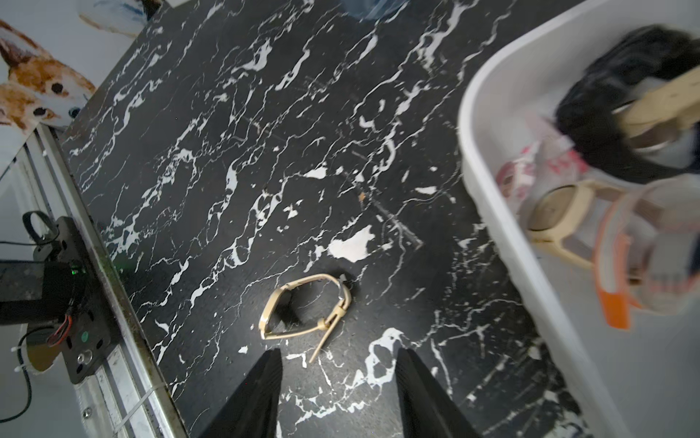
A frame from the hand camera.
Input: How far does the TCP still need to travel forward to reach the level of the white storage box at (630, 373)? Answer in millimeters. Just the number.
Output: 30
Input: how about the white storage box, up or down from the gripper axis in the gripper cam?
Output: down
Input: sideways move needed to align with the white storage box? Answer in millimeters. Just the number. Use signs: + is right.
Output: 170
